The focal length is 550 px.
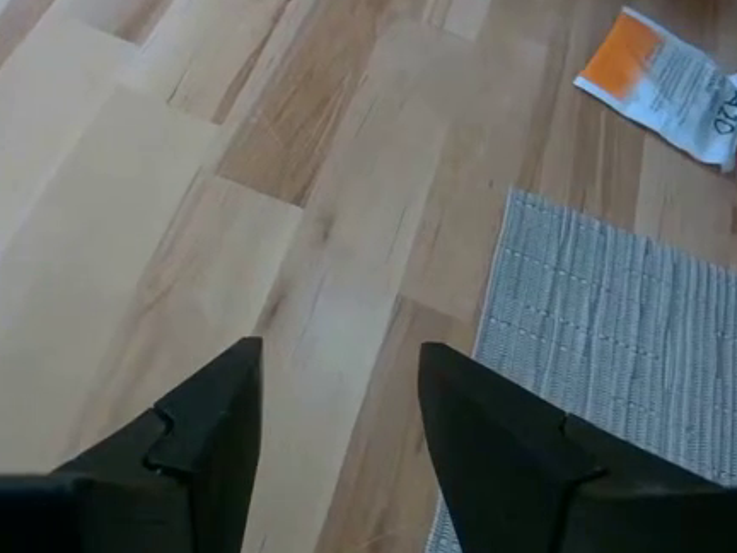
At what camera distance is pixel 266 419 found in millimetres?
180

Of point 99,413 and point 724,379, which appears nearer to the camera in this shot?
point 99,413

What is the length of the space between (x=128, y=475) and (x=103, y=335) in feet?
0.450

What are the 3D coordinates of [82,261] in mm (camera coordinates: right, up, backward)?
(-100, 5, -183)

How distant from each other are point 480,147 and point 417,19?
74 millimetres

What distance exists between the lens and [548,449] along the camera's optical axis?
0.068m

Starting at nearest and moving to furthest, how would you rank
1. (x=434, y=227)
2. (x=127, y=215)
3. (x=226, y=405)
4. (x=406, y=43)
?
(x=226, y=405) < (x=127, y=215) < (x=434, y=227) < (x=406, y=43)

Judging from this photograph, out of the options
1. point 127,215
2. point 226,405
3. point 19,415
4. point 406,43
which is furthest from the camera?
point 406,43

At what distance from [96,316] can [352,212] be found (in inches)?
4.00

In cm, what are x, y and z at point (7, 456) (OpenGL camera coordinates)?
(-11.0, -5.5, -15.5)

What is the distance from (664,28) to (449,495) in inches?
11.80

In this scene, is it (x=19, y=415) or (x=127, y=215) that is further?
(x=127, y=215)

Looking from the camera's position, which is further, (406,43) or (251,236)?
(406,43)

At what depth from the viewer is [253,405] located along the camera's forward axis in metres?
0.087

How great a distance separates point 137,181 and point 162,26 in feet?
0.256

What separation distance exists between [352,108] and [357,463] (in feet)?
0.470

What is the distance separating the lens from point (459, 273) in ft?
0.717

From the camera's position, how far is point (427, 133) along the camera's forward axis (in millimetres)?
240

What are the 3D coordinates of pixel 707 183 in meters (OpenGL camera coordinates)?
(0.151, 0.042, -0.267)

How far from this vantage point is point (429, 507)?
0.183m

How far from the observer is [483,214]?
0.760 feet

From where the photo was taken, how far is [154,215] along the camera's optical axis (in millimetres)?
196

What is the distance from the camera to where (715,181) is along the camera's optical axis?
0.269 meters
